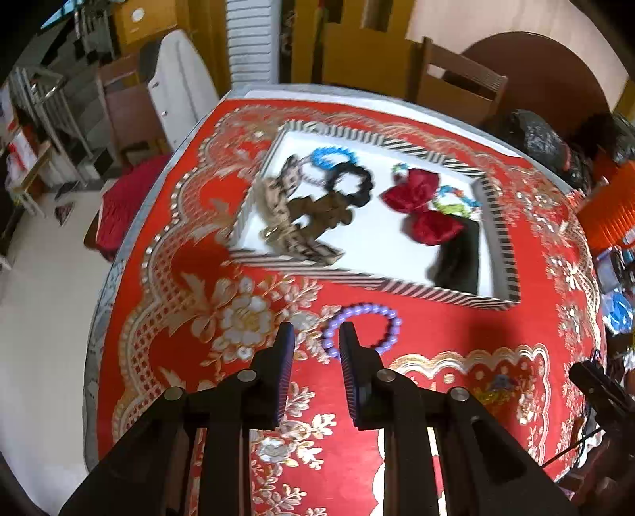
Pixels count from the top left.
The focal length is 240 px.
Depth of point 357,117 from the viewer? I need it in cm. 39.8 centimetres
Distance from camera to point 362,196 minus distance to point 221,271: what is it? I need it in cm. 5.2 centimetres
Judge whether point 170,220 lies more than 12 centimetres away from the camera. Write 1 for yes and 0 for no. 1
Estimate how far from the lens point 281,298 is. I need it in cm. 23.3 centimetres
Could you estimate how far point 507,278 is from the camera? I need it in cm. 24.2 centimetres
Depth estimate for point 345,184, please. I need it in cm. 30.4 centimetres
